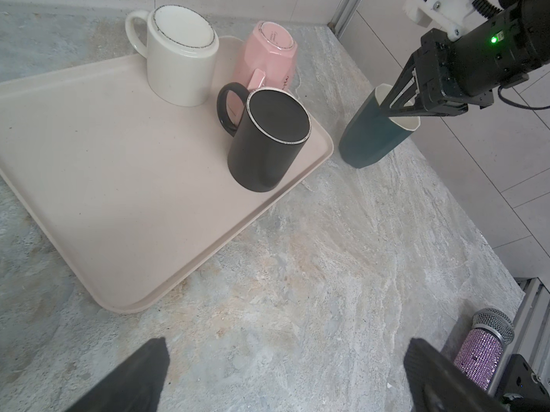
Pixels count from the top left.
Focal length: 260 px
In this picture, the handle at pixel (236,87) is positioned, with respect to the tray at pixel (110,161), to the right.
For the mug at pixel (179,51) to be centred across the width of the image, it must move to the right.
